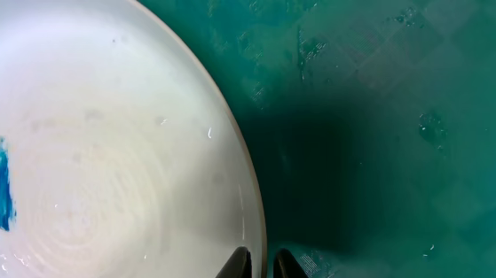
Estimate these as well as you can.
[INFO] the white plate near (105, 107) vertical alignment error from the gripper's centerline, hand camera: up 1.7 inches
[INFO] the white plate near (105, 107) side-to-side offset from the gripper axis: left 2.4 inches
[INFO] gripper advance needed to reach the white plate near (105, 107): 1.4 inches
